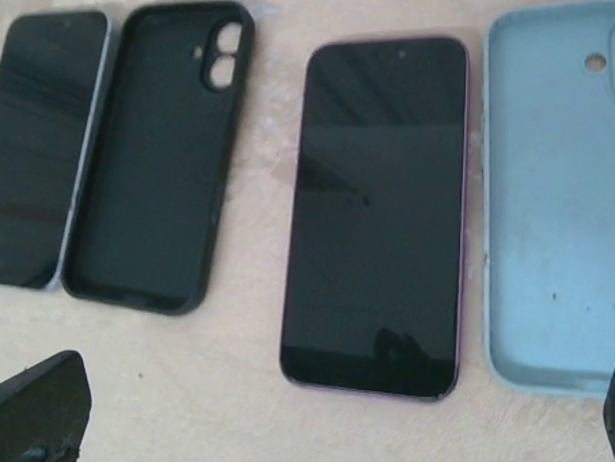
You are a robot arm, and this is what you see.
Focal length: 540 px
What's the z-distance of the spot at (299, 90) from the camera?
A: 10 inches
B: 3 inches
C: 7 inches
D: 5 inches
A
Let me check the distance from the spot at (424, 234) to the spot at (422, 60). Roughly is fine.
3 inches
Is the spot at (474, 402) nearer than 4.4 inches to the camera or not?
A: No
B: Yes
A
